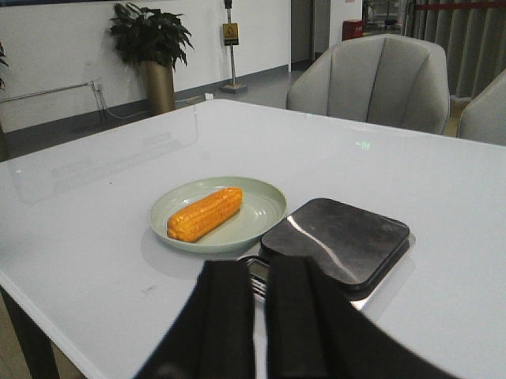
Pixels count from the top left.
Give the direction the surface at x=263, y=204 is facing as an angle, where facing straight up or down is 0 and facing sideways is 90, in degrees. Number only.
10
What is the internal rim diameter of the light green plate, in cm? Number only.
19.2
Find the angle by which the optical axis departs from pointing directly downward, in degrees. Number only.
63
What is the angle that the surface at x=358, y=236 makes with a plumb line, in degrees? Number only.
90
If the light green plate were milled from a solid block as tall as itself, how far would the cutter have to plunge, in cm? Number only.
2.1
